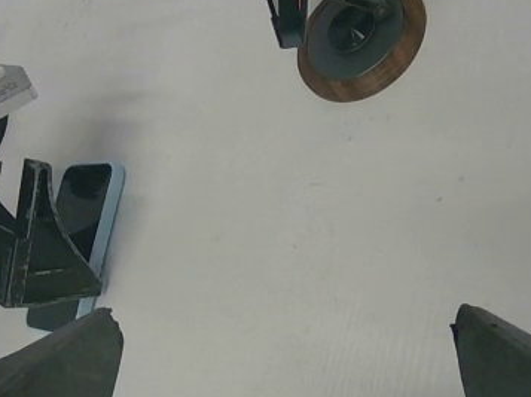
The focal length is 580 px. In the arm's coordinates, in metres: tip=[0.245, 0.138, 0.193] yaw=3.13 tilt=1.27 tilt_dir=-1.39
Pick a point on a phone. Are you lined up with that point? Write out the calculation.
Phone: pixel (91, 188)
Where the gripper would land if lowered straight down: (478, 384)
Error right in the image ≈ -0.301 m
Error up in the image ≈ 0.179 m
Image right, in the arm's axes = (cos(yaw), sin(yaw)) = (cos(3.13), sin(3.13)) = (-1.000, 0.012)
Image up, in the arm's axes = (-sin(yaw), cos(yaw)) = (-0.012, -1.000)
Move = error right × image right + error up × image up = -0.301 × (-1.000, 0.012) + 0.179 × (-0.012, -1.000) = (0.299, -0.183) m
Goal = tip + move = (0.245, 0.138) + (0.299, -0.183) = (0.544, -0.045) m
Distance to move = √(0.299² + (-0.183)²) = 0.351 m
Lined up (within 0.02 m)? 0.351 ≥ 0.02, so no
